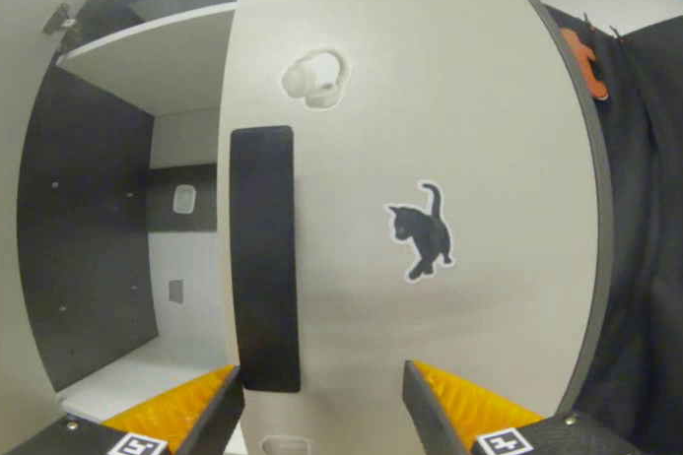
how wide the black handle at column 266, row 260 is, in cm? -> 2.8 centimeters
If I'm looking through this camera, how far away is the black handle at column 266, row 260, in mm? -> 132 millimeters
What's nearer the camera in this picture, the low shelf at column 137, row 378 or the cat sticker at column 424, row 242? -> the cat sticker
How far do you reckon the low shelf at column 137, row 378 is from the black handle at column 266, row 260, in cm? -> 33.9 centimeters
